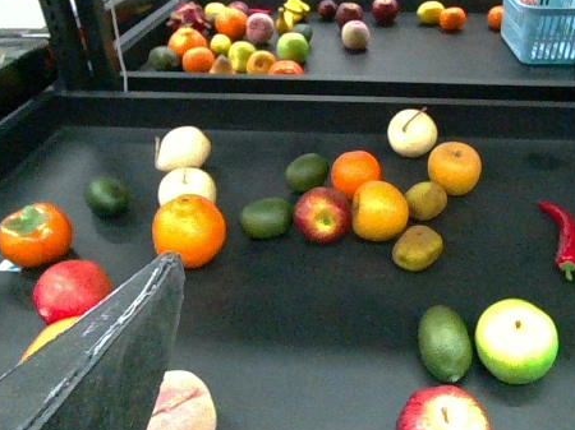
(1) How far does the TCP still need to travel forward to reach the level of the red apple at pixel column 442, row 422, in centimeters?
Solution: 18.1 centimeters
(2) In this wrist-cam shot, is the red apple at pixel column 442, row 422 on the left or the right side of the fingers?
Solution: right
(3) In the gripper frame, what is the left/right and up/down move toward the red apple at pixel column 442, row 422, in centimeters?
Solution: 7.3 centimeters to the right, 33.6 centimeters down
